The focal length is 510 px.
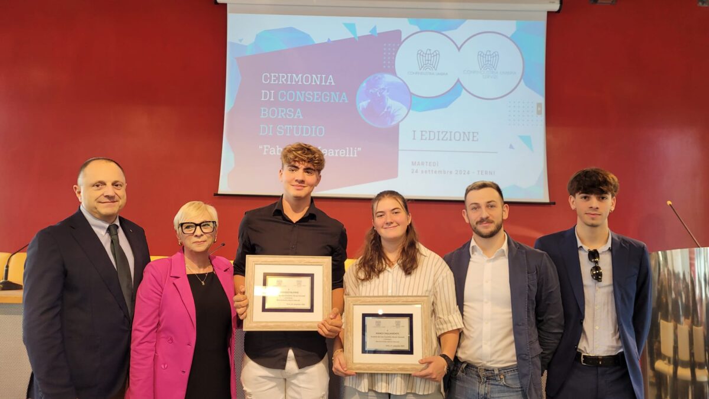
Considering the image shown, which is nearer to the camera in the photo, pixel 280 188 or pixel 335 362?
pixel 335 362

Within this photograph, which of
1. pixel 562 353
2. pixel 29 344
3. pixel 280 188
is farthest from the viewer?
pixel 280 188

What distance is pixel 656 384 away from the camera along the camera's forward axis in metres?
3.14

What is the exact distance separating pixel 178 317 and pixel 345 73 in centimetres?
366

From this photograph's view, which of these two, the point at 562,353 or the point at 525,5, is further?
the point at 525,5

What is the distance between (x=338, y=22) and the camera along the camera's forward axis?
5441 millimetres

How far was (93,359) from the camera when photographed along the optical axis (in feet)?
7.45

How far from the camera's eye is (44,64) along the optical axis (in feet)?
18.3

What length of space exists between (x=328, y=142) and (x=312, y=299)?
3.13m

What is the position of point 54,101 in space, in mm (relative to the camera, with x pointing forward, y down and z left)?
(5562, -1073, 3288)

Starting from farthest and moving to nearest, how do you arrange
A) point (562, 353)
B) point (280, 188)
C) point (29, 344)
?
point (280, 188), point (562, 353), point (29, 344)

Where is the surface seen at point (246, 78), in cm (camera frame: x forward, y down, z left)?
(539, -128, 115)

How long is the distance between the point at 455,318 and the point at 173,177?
4056mm

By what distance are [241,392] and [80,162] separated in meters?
3.96

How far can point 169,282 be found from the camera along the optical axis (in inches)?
94.2

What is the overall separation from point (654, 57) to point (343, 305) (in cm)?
502

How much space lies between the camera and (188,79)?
18.2ft

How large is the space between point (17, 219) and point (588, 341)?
567 cm

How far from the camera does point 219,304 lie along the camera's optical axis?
96.0 inches

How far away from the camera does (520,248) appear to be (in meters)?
2.56

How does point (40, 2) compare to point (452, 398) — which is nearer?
point (452, 398)

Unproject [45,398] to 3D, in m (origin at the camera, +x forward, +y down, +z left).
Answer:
(2.17, 0.85, 1.32)

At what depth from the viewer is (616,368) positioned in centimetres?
257
